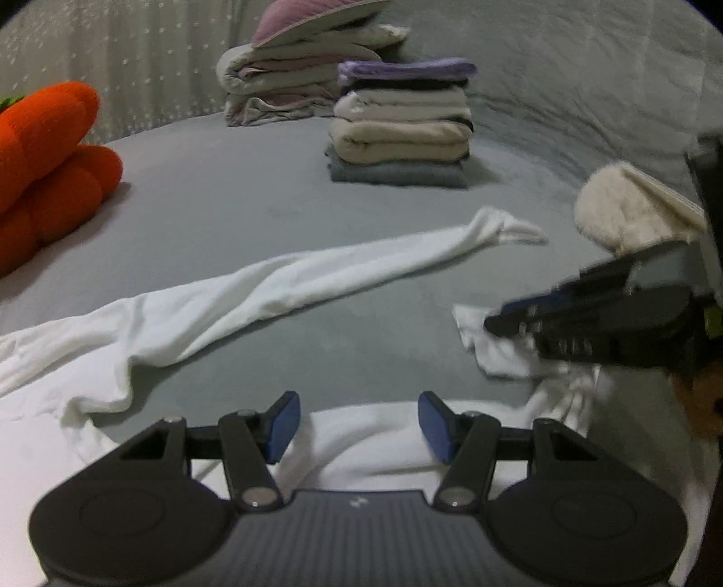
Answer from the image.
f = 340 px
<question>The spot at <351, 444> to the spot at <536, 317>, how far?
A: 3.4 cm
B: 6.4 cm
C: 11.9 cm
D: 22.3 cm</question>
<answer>C</answer>
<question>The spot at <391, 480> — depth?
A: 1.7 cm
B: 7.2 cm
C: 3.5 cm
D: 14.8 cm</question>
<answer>D</answer>
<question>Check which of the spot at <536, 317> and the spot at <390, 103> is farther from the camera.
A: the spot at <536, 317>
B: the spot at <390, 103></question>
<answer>B</answer>
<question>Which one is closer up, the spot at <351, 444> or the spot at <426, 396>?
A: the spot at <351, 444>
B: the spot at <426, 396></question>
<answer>B</answer>
